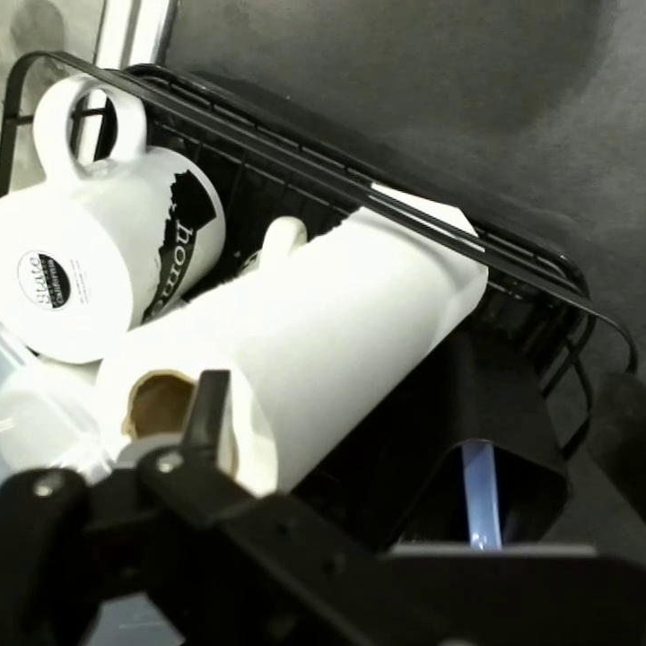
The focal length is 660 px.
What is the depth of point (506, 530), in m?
0.302
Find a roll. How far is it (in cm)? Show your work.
Location: (321, 326)
Edges: (250, 273), (339, 441)
Size in the image = sqrt((339 - 250)^2 + (441 - 273)^2) = 190 px
True size ≈ 6.4 cm
Depth = focal length * true size / size in the image = 660 * 6.4 / 190 = 22.2 cm
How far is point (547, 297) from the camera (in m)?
0.348
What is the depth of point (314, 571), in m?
0.082
